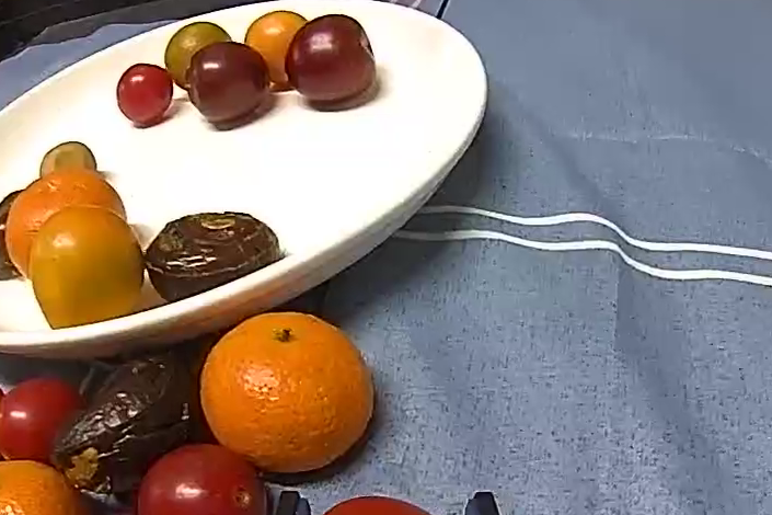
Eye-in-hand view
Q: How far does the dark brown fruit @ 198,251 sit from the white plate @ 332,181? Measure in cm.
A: 7.9 cm.
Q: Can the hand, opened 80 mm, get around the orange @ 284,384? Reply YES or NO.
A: YES.
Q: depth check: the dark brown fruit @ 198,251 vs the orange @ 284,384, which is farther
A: The dark brown fruit.
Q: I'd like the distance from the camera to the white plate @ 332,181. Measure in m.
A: 0.256 m.
